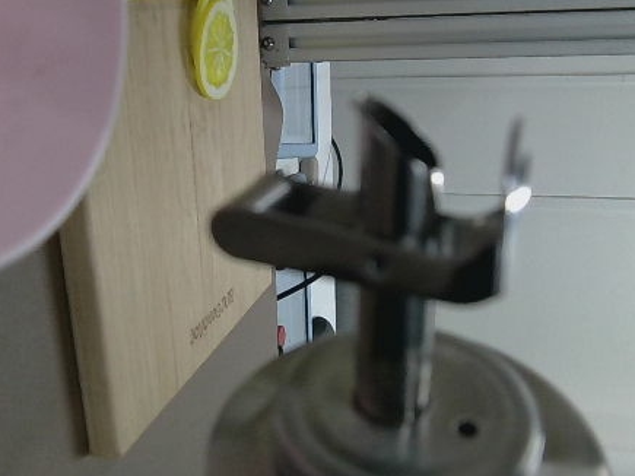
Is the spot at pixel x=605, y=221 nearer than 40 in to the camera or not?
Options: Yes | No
No
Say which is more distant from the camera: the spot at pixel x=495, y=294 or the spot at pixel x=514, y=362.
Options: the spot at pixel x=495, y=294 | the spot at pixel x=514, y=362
the spot at pixel x=514, y=362
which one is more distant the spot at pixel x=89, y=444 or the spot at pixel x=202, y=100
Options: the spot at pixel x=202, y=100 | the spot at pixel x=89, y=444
the spot at pixel x=202, y=100
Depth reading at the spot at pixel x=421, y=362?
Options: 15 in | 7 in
7 in
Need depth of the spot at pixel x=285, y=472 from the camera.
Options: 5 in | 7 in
7 in
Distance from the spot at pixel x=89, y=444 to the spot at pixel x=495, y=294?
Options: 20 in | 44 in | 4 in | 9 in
9 in
